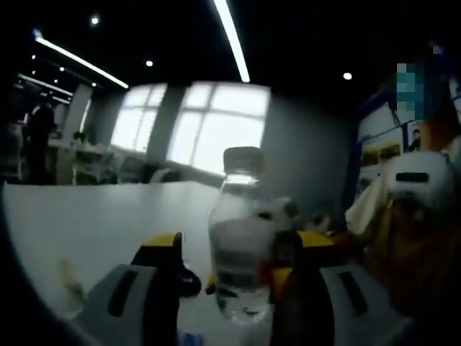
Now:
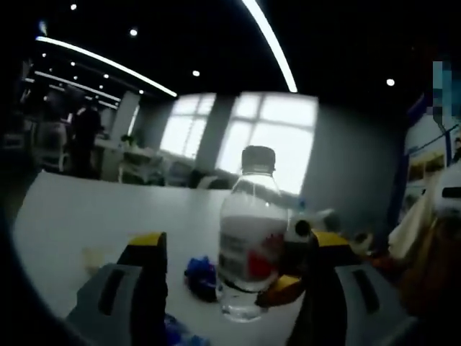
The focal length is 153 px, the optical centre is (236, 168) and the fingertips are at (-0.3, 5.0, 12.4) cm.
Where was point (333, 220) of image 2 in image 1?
[293, 208]
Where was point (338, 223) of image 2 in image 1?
[296, 209]
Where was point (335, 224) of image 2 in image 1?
[294, 211]
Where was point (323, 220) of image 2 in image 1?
[283, 208]
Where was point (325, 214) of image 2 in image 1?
[284, 202]
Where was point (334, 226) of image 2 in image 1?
[295, 211]
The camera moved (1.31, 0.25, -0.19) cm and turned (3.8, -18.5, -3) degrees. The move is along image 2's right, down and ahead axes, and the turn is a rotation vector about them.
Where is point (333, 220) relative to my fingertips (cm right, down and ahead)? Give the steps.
Same point in image 1: (293, 208)
Lens distortion: too large to triangulate
Depth by eye ≈ 18.9 cm
Right of the camera ≈ 14.8 cm
Down from the camera ≈ 7.9 cm
From the fingertips = (right, down, depth) - fingertips = (14.8, 7.9, 18.9) - (-0.3, 5.0, 12.4) = (15.1, 2.9, 6.5) cm
If I closed now, would that point be between the fingertips? no
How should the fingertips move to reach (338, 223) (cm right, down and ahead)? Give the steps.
Same point in image 1: (296, 209)
Lens distortion: too large to triangulate
Depth by eye ≈ 19.1 cm
Right of the camera ≈ 15.9 cm
Down from the camera ≈ 8.5 cm
From the fingertips = (right, down, depth) - fingertips = (15.9, 8.5, 19.1) - (-0.3, 5.0, 12.4) = (16.2, 3.5, 6.7) cm
If I closed now, would that point be between the fingertips? no
